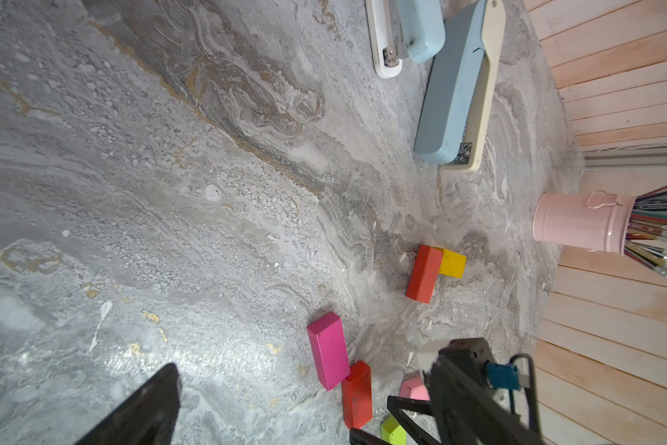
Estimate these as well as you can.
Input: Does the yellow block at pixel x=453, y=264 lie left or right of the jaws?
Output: Right
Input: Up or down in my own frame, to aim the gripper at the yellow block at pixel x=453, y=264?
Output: Down
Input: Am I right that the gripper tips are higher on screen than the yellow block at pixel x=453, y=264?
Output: No
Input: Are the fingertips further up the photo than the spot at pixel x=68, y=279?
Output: No
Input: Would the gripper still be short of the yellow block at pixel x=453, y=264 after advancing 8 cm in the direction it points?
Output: Yes
